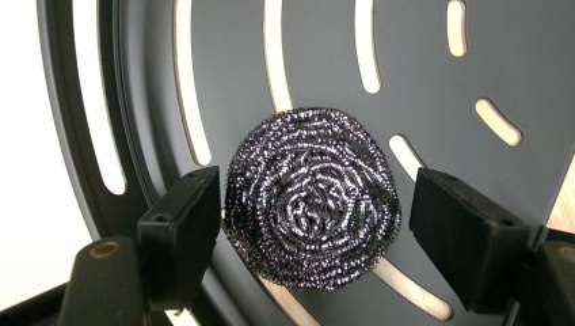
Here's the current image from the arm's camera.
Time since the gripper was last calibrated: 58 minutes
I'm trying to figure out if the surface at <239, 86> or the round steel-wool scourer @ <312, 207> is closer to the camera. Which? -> round steel-wool scourer @ <312, 207>
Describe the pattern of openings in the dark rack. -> It has curved, elongated slots with rounded ends arranged in arcs.
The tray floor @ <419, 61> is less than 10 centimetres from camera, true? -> no
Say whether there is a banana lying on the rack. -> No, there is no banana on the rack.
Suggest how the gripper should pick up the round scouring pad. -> Close the jaws gently around its sides, since it is springy and its strands could snag.
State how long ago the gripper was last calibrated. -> 58 minutes ago
